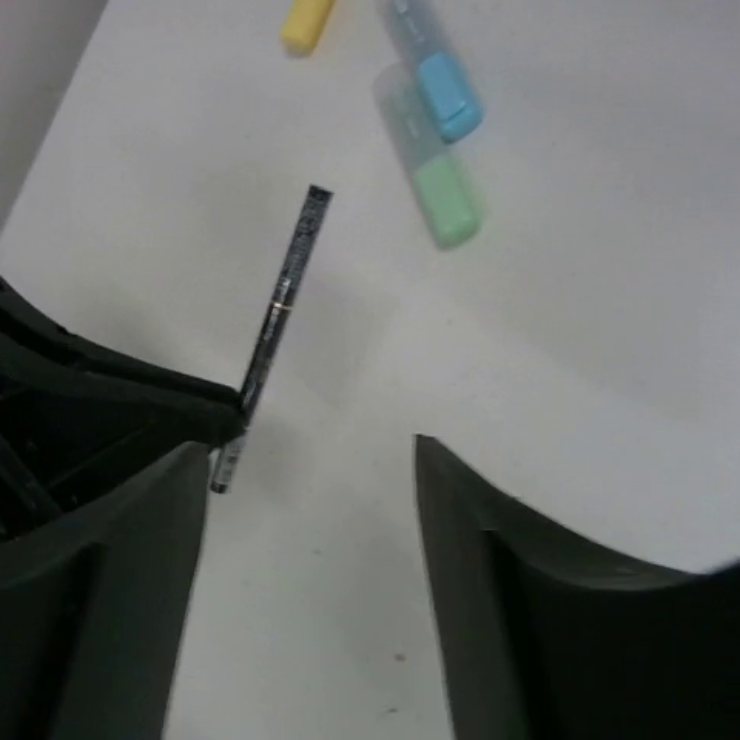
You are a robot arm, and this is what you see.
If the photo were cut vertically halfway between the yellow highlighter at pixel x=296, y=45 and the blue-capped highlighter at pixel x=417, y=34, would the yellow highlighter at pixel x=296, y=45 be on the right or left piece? left
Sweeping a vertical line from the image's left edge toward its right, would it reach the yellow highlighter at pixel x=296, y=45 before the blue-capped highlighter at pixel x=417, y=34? yes
